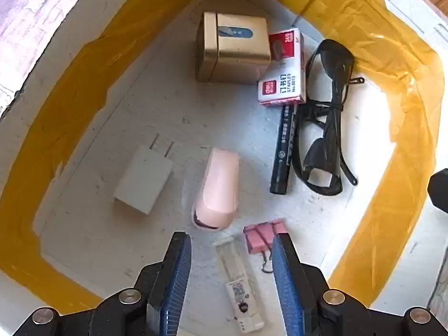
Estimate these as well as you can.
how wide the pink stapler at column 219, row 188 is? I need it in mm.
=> about 25 millimeters
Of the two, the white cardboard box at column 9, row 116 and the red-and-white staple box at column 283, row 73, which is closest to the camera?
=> the white cardboard box
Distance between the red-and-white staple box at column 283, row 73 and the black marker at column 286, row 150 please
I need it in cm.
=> about 6.4 centimeters
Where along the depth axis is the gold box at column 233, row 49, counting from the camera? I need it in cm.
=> about 20.4 centimeters
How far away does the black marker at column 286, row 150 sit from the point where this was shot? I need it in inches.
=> about 9.2 inches
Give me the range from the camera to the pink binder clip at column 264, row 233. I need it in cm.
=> about 22.5 centimeters
